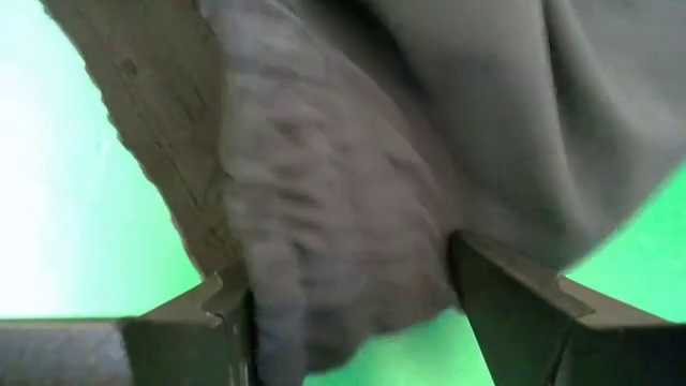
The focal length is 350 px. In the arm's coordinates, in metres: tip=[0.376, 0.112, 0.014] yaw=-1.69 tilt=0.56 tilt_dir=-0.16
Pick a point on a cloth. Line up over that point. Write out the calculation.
Cloth: pixel (343, 214)
Spot straight below the gripper: (374, 251)
Error right in the picture ≈ -0.011 m
Error up in the picture ≈ 0.009 m
Picture right, in the arm's axes = (cos(yaw), sin(yaw)) = (cos(-1.69), sin(-1.69)) = (-0.119, -0.993)
Picture up, in the arm's axes = (-sin(yaw), cos(yaw)) = (0.993, -0.119)
Move = error right · picture right + error up · picture up = -0.011 · (-0.119, -0.993) + 0.009 · (0.993, -0.119) = (0.010, 0.010) m
Target = tip + move = (0.376, 0.112) + (0.010, 0.010) = (0.386, 0.122) m
Length of the move = √(0.010² + 0.010²) = 0.014 m
Lined up before moving (within 0.02 m)? 0.014 < 0.02, so yes
